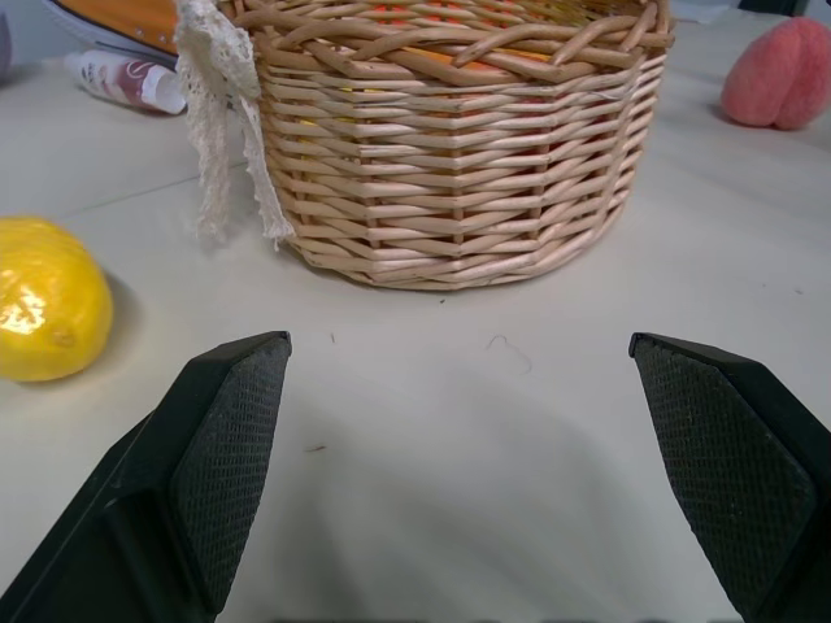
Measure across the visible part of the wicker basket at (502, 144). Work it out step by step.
Real size ≈ 15.6 cm
Endpoints: (265, 144), (642, 144)
Size in the image = 642 - 265 = 377 px
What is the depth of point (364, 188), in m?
0.19
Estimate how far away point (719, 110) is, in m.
0.38
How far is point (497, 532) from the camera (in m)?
0.14
